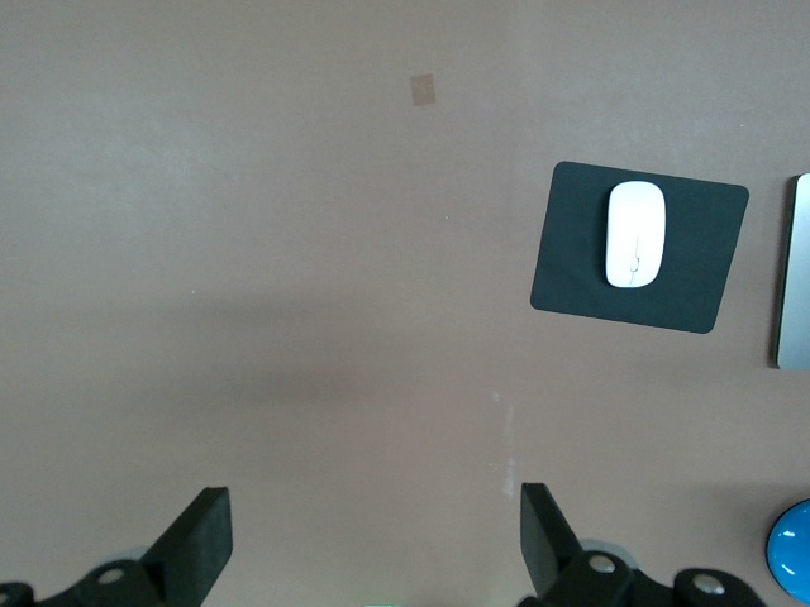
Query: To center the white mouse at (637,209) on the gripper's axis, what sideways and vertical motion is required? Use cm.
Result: It's 24.5 cm to the right and 13.5 cm up in the gripper's frame.
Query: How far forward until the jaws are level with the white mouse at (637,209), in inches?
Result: Still 13.9 in.
